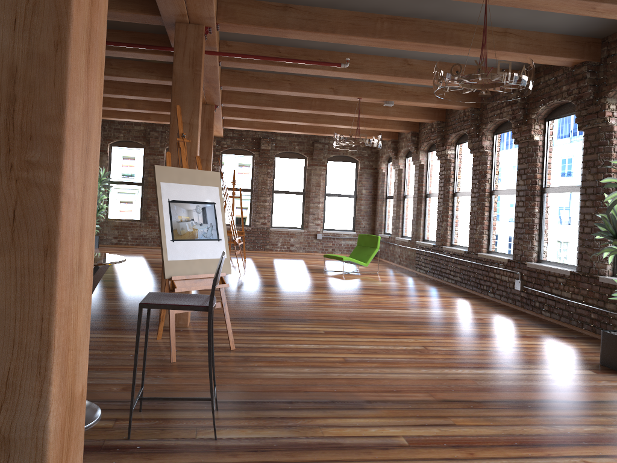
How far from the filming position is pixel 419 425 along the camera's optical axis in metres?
3.21

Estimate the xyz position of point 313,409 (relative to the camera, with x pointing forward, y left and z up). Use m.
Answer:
(3.38, -0.03, -1.28)

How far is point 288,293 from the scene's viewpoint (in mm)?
7886

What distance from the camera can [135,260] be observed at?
11263 millimetres

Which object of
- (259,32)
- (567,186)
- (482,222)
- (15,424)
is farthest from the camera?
(482,222)

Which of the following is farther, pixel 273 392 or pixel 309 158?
pixel 309 158

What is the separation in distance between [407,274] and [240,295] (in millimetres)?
4793

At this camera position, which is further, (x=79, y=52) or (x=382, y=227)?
(x=382, y=227)

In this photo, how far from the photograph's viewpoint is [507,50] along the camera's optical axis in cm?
593

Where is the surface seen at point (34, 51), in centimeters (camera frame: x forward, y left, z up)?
(107, 55, 31)

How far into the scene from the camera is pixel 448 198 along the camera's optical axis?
10.4m

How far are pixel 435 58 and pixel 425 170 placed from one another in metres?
4.84

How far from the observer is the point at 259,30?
5643mm

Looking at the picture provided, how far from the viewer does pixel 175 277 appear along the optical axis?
4.33m

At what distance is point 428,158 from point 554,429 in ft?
29.3

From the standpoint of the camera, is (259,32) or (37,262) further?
(259,32)

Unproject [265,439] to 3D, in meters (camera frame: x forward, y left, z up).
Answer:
(2.90, 0.23, -1.27)

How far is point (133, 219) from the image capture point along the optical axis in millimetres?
14398

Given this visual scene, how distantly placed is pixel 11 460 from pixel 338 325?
4.97 meters

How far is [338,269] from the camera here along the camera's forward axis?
11.5m

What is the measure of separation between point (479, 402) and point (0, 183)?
11.3 ft

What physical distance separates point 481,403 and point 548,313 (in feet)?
12.4

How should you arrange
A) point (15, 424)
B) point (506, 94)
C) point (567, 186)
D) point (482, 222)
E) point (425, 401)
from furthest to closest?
point (482, 222), point (567, 186), point (506, 94), point (425, 401), point (15, 424)
